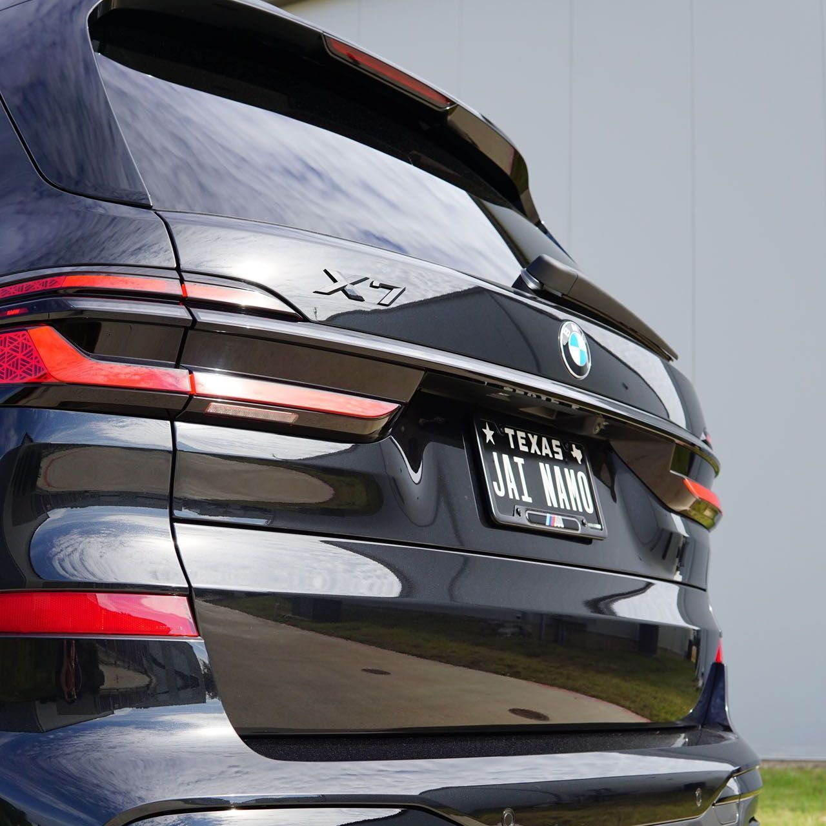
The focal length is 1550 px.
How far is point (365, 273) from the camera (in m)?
2.16
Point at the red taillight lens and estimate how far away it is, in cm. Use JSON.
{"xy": [288, 395], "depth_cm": 204.4}
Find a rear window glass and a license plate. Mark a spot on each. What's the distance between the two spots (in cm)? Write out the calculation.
Rear window glass: pixel (298, 159), depth ≈ 232.2 cm
License plate: pixel (537, 479), depth ≈ 239.5 cm
Offset in the image plane ≈ 60.7 cm
Depth offset = 239.5 − 232.2 = 7.3 cm
Total distance = √(offset in the image plane² + depth offset²) = √(60.7² + 7.3²) = 61.1 cm
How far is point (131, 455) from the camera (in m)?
1.95
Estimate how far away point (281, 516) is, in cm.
203.9
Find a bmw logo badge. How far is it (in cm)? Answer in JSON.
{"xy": [575, 350], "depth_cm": 246.1}
